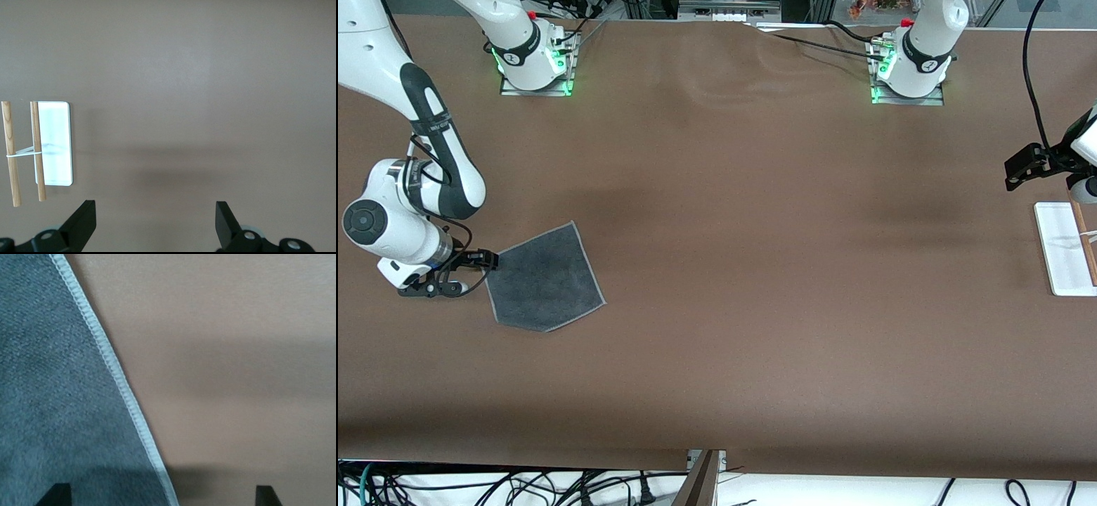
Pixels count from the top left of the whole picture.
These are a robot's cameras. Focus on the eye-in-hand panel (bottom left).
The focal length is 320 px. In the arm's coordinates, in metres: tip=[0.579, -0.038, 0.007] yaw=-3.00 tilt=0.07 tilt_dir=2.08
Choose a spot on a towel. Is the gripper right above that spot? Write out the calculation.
Towel: pixel (12, 391)
Spot straight below the gripper: (167, 486)
Offset right in the image ~ -0.075 m
Offset up in the image ~ 0.052 m
Image right, in the arm's axes = (cos(yaw), sin(yaw)) = (cos(-3.00), sin(-3.00)) = (-0.990, -0.141)
Image up, in the arm's axes = (-sin(yaw), cos(yaw)) = (0.141, -0.990)
Move = offset right * image right + offset up * image up = -0.075 * (-0.990, -0.141) + 0.052 * (0.141, -0.990) = (0.082, -0.041) m
New position = tip + move = (0.579, -0.038) + (0.082, -0.041) = (0.661, -0.079) m
Length of the move = sqrt(0.082**2 + (-0.041)**2) = 0.092 m
Lined up (within 0.02 m)? 0.092 >= 0.02, so no
